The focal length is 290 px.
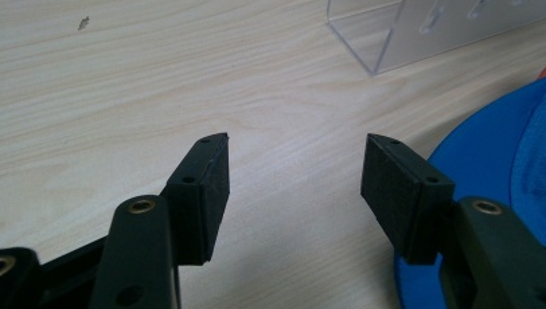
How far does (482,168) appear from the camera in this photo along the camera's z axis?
130mm

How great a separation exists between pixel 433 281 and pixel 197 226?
8.9 cm

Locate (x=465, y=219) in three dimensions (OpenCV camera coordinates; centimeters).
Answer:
(4.5, 1.5, 6.6)

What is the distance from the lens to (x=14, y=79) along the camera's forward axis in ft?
0.61

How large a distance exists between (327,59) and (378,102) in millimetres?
48

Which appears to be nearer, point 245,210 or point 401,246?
point 401,246

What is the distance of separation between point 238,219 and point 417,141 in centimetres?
11.2

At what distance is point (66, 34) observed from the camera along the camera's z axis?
21.0 cm

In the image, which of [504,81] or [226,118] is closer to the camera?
[226,118]

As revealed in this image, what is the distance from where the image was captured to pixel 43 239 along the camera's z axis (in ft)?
0.45

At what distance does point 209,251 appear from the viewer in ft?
0.27

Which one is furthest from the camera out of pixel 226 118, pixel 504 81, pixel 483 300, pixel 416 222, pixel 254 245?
pixel 504 81

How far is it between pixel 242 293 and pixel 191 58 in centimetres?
15.2

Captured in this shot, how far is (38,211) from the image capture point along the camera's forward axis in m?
0.14

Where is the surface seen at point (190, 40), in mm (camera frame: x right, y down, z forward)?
(-59, -81, 209)

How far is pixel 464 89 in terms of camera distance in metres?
0.19

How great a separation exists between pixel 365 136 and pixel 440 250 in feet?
0.33

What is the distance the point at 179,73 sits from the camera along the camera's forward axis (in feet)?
0.63

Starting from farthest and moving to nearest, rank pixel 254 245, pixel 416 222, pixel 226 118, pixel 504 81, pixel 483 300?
pixel 504 81
pixel 226 118
pixel 254 245
pixel 416 222
pixel 483 300

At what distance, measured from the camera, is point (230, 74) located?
0.19 m

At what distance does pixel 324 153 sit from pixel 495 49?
0.17 metres

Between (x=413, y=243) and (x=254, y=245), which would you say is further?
(x=254, y=245)

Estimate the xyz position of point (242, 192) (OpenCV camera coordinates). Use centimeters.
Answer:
(-1.6, 2.0, 15.1)
